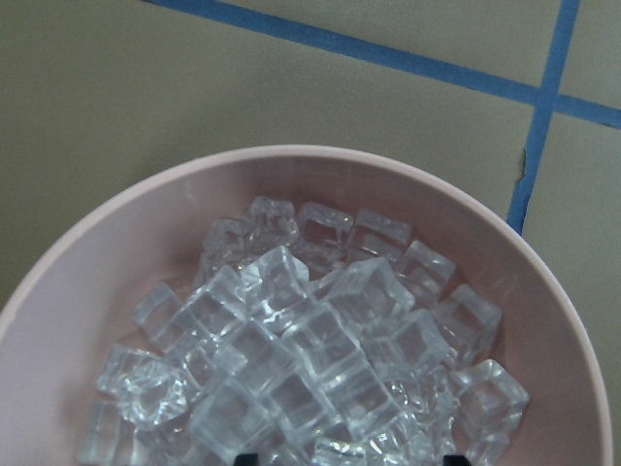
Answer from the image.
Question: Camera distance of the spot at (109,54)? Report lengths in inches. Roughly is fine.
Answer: 9 in

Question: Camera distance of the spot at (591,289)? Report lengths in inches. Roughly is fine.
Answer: 10 in

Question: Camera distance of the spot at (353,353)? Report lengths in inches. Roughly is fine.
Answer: 7 in

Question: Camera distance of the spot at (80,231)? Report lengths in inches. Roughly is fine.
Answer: 5 in

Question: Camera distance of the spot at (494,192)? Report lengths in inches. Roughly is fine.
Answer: 9 in

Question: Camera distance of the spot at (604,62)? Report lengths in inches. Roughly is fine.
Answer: 9 in

